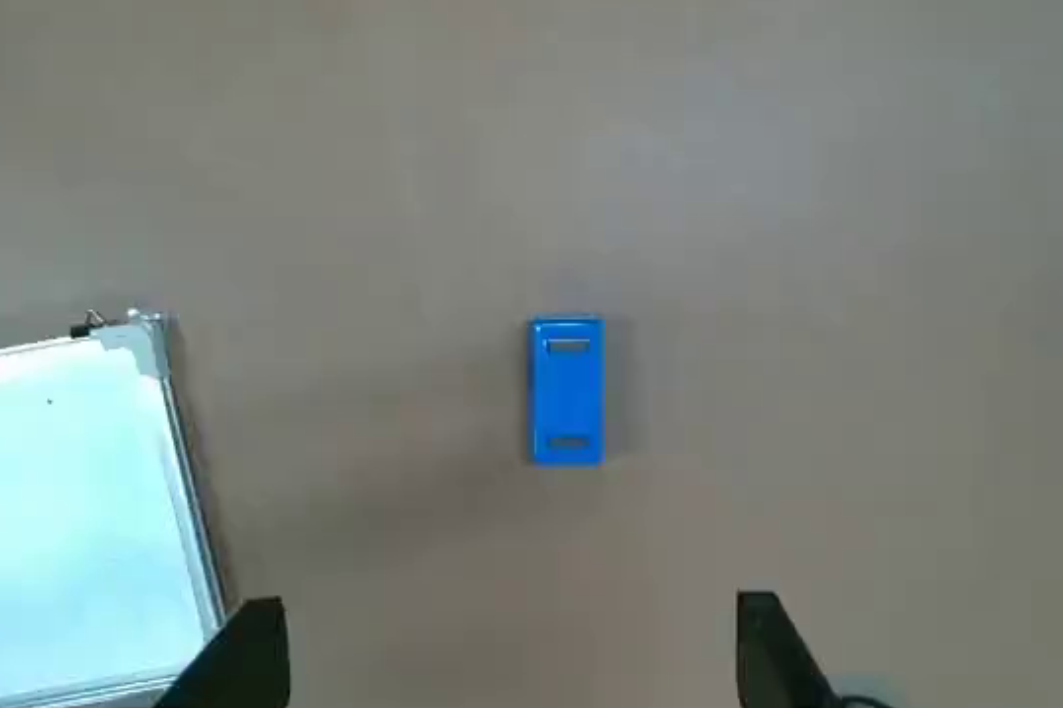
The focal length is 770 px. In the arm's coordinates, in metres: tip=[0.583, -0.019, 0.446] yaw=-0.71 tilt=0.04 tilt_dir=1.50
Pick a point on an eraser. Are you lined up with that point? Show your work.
Eraser: at (563, 389)
Going straight down, the gripper lands at: (565, 360)
Error right in the image ≈ -0.001 m
Error up in the image ≈ -0.022 m
Image right, in the arm's axes = (cos(yaw), sin(yaw)) = (cos(-0.71), sin(-0.71)) = (0.758, -0.652)
Image up, in the arm's axes = (-sin(yaw), cos(yaw)) = (0.652, 0.758)
Move = error right × image right + error up × image up = -0.001 × (0.758, -0.652) + (-0.022) × (0.652, 0.758) = (-0.015, -0.016) m
New position = tip + move = (0.583, -0.019) + (-0.015, -0.016) = (0.568, -0.035) m
Length of the move = √((-0.015)² + (-0.016)²) = 0.022 m
Lined up (within 0.02 m)? 0.022 ≥ 0.02, so no
